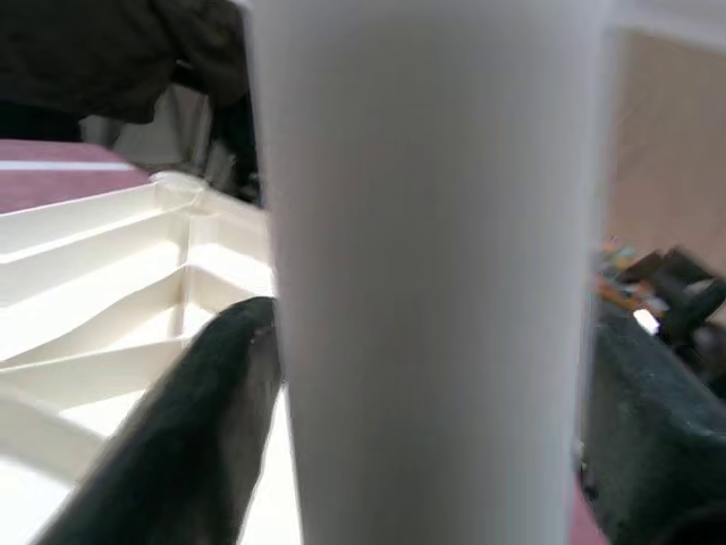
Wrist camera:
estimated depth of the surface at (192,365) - 7 centimeters
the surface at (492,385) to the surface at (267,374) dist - 4 centimeters
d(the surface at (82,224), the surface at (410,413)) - 37 centimeters
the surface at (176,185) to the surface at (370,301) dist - 46 centimeters
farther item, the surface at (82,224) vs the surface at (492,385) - the surface at (82,224)
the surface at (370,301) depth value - 6 centimeters
